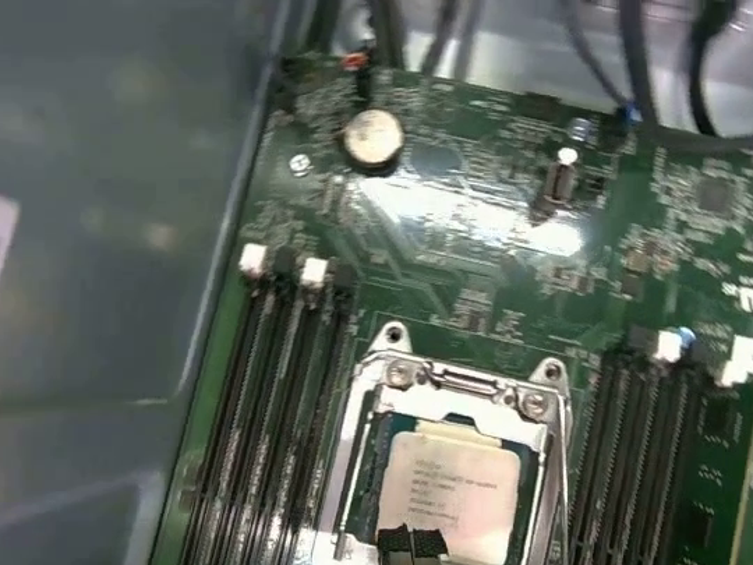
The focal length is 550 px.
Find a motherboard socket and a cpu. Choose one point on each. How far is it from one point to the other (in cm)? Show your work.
Motherboard socket: at (452, 384), depth ≈ 18.6 cm
Cpu: at (455, 490), depth ≈ 18.0 cm
Offset across the image ≈ 3.4 cm
Depth offset = 18.6 − 18.0 = 0.6 cm
Distance = √(offset across the image² + depth offset²) = √(3.4² + 0.6²) = 3.5 cm
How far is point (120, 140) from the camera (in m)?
0.12
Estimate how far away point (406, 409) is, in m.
0.18
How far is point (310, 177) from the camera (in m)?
0.20
